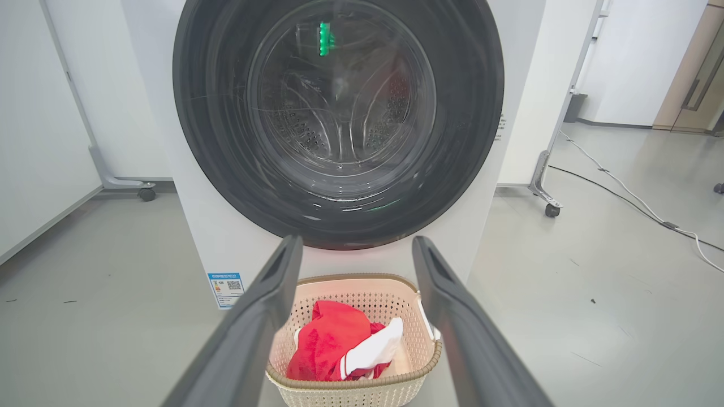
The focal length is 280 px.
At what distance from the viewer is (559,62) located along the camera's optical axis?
916 mm

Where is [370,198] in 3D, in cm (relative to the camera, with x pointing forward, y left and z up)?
(47.3, -1.4, -0.1)

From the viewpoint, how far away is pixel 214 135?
1.275 ft

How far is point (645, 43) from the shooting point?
7.715 feet

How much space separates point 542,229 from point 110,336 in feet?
4.075

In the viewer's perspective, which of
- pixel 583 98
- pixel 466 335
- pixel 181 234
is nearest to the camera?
pixel 466 335

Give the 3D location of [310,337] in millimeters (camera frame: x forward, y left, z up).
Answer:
(431, 79, -215)

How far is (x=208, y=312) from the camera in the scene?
61.2cm

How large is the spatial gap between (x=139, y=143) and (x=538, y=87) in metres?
1.462

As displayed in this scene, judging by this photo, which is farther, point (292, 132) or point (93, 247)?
point (93, 247)

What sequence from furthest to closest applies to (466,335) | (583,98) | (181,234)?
(583,98) → (181,234) → (466,335)

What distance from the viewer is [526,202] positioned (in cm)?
116.1

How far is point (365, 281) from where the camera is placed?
1.794 ft

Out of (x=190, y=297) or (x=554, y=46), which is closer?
(x=190, y=297)

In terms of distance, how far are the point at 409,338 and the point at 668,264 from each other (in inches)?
35.86

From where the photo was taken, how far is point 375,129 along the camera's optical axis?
0.469m

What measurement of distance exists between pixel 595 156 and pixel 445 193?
1935mm

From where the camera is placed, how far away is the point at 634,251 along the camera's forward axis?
0.875m

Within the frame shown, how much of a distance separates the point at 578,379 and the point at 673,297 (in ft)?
1.528

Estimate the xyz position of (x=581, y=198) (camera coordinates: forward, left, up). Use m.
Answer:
(1.218, -0.976, 0.002)

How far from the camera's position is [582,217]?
1060 millimetres

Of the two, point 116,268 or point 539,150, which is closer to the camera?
point 116,268

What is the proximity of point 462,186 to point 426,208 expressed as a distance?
0.067 meters
